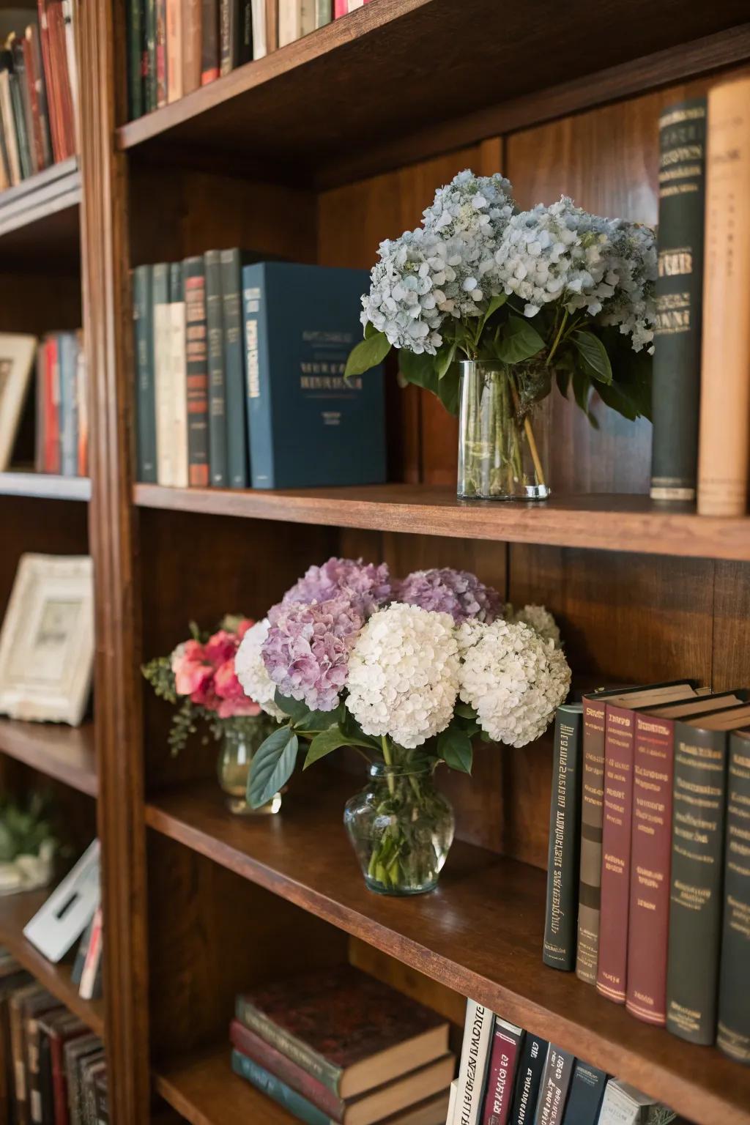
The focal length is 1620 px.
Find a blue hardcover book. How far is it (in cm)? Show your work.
Position in the image: (309, 379)
Endpoints: (289, 262), (325, 485)
Size in pixels = sqrt((325 - 289)**2 + (485 - 262)**2) = 226 px
Real size ~ 23.0 cm
Distance from the camera = focal length * real size / size in pixels = 1620 * 23.0 / 226 = 164.9 cm
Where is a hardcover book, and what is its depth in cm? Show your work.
Position in the image: (565, 841)
Endpoints: (558, 967), (569, 703)
Size in pixels = sqrt((569 - 558)**2 + (967 - 703)**2) = 264 px
Real size ~ 21.2 cm
Distance from the camera = focal length * real size / size in pixels = 1620 * 21.2 / 264 = 130.1 cm
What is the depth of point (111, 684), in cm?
180.9
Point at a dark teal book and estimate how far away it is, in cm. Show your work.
Position in the image: (214, 371)
Endpoints: (212, 250), (220, 486)
Size in pixels = sqrt((220 - 212)**2 + (486 - 250)**2) = 236 px
Real size ~ 24.5 cm
Distance from the camera = focal length * real size / size in pixels = 1620 * 24.5 / 236 = 168.2 cm
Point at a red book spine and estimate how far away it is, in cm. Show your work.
Position in the image: (650, 870)
Endpoints: (648, 1020), (655, 719)
Size in pixels = sqrt((655 - 648)**2 + (1020 - 719)**2) = 301 px
Real size ~ 22.9 cm
Distance from the camera = focal length * real size / size in pixels = 1620 * 22.9 / 301 = 123.2 cm
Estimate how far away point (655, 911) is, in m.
1.226
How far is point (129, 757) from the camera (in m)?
1.799
